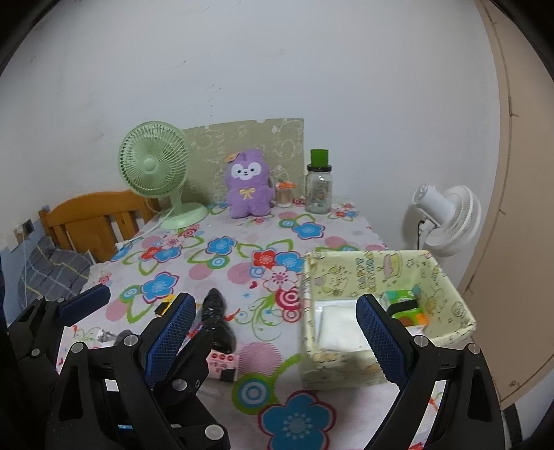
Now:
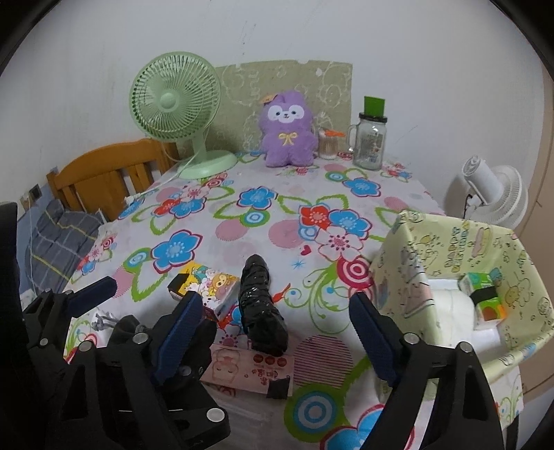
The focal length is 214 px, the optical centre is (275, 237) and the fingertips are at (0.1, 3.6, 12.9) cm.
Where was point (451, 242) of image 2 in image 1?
[358, 269]
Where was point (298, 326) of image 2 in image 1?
[243, 336]
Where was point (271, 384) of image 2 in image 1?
[222, 372]
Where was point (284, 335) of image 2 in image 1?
[233, 342]
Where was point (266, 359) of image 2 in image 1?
[220, 356]
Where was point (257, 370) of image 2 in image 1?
[213, 363]
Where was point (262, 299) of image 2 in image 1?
[215, 315]
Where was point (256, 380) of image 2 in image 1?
[212, 369]
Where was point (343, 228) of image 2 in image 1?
[284, 267]
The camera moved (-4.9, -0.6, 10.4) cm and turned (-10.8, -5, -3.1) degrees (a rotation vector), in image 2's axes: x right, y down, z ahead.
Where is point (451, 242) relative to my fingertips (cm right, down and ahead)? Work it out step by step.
Match in image 1: (358, 269)
Lens distortion: too large to triangulate
Estimated depth: about 17.1 cm
Right of the camera: about 18.9 cm
Down from the camera: about 0.5 cm
Offset = (right, down, depth) - fingertips = (18.9, 0.5, 17.1) - (0.1, 3.6, 12.9) = (18.8, -3.1, 4.2) cm
Between the fingers? no
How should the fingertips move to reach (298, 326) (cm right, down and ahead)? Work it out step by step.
Match in image 1: (243, 336)
Lens distortion: too large to triangulate
Estimated depth: about 20.3 cm
Right of the camera: about 2.4 cm
Down from the camera: about 9.1 cm
Offset = (right, down, depth) - fingertips = (2.4, 9.1, 20.3) - (0.1, 3.6, 12.9) = (2.3, 5.5, 7.4) cm
Between the fingers? no
